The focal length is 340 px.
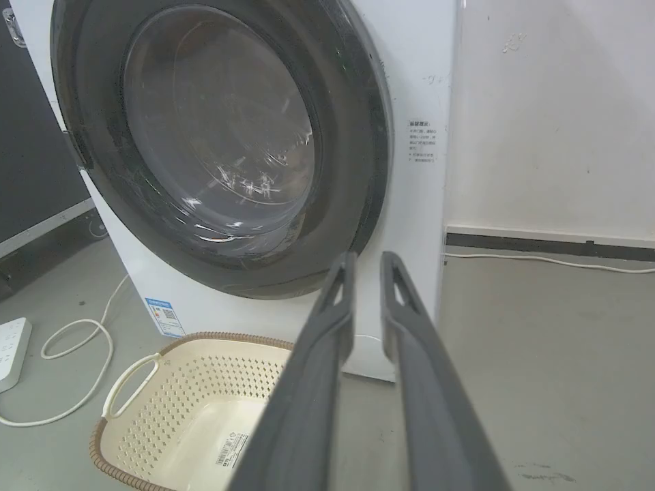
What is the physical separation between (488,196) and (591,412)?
1.871 feet

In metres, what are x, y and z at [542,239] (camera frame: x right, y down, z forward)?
(0.612, -0.019, 0.894)

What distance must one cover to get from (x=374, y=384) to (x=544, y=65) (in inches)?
31.52

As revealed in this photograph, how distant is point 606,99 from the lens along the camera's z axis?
690mm

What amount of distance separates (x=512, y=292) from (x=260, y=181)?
680mm

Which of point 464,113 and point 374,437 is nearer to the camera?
point 374,437

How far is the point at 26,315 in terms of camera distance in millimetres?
1002

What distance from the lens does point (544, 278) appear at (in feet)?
2.75

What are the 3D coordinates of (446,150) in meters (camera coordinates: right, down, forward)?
(0.134, -0.108, 0.364)

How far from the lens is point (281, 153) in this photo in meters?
0.48

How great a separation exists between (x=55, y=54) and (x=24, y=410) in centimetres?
69.9

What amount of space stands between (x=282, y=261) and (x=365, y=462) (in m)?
0.36

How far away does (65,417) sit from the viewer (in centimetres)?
68.4

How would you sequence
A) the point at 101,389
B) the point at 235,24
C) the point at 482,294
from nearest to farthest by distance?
the point at 235,24, the point at 101,389, the point at 482,294

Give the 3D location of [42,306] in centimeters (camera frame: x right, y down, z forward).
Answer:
(-83.4, 17.9, 103.1)

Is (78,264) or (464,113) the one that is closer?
(464,113)

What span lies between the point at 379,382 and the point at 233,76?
579 millimetres

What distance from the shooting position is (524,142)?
798mm

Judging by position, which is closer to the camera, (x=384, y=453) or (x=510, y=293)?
(x=384, y=453)

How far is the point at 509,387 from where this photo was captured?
23.75 inches

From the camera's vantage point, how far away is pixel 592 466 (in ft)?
1.53

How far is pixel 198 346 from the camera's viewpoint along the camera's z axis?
61.8 centimetres

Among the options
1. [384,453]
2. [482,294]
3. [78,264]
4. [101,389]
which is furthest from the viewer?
[78,264]
